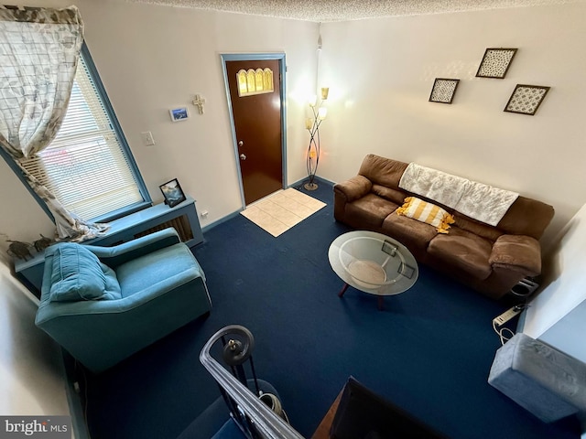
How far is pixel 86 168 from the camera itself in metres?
2.19

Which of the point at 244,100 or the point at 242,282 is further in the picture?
the point at 244,100

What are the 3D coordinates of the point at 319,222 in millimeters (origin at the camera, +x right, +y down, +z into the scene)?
(372, 46, 3355)

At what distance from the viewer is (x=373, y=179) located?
3.34 metres

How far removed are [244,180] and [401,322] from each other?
263 centimetres

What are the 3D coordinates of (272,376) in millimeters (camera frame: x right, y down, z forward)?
(-157, 1193, 1786)

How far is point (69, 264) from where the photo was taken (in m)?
1.66

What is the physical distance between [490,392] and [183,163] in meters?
3.44

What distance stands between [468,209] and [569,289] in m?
1.12

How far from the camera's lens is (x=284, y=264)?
2.71m

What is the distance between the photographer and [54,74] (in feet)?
5.65

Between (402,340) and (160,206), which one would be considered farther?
(160,206)

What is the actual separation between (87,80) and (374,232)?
9.99 feet

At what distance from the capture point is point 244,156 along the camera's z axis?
327 cm

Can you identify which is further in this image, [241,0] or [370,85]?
[370,85]

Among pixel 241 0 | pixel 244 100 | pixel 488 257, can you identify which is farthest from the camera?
pixel 244 100

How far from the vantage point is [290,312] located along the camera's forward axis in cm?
222

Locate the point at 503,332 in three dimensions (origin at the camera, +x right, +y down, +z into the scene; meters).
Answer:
(1.82, 0.98, 2.04)

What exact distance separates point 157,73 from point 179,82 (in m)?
0.21

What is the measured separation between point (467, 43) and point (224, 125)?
8.80 ft

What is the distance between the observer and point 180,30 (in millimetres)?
2211

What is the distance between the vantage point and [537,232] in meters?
2.27

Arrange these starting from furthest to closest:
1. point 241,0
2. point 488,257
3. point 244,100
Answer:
point 244,100 → point 488,257 → point 241,0
